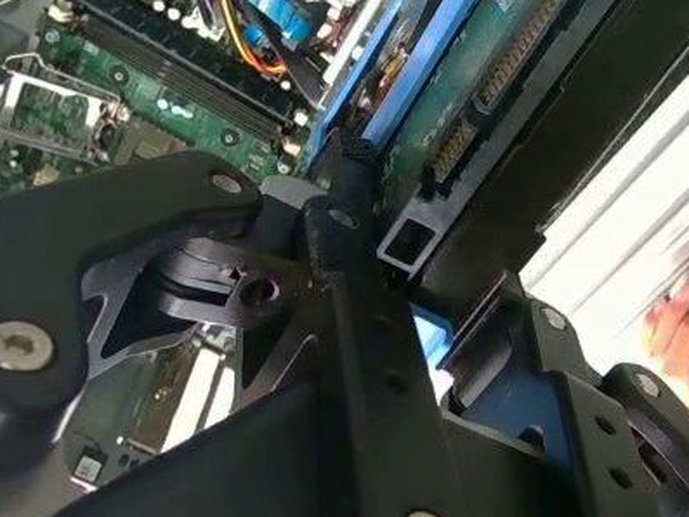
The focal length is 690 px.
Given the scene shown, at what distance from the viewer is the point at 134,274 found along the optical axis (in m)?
0.097

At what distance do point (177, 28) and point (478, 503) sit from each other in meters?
0.365

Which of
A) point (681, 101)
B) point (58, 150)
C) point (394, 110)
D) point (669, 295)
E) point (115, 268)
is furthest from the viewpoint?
point (669, 295)

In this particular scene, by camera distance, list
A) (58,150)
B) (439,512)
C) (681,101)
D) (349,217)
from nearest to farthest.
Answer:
(439,512) → (349,217) → (681,101) → (58,150)

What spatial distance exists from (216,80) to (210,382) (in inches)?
8.75

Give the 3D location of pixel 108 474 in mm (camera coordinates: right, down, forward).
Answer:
(-135, 123, 398)

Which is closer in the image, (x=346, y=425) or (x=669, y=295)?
(x=346, y=425)

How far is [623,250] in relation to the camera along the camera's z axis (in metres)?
0.473

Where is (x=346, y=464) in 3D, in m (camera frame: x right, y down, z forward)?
(0.000, 0.021, 0.070)

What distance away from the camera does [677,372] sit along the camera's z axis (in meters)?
0.447

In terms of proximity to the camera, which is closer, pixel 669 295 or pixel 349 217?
pixel 349 217

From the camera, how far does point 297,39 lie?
338 mm

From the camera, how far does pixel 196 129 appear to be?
43.0 centimetres

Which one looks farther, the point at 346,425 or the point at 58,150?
the point at 58,150

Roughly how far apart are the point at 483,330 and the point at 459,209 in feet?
0.077

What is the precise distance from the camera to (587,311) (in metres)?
0.504

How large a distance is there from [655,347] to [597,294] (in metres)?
0.054

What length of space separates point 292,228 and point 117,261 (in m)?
0.038

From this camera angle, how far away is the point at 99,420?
423 mm

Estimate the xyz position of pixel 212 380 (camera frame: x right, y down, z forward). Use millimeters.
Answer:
(-96, 89, 510)

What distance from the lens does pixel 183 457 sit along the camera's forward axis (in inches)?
2.73

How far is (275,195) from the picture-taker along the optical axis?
125 millimetres
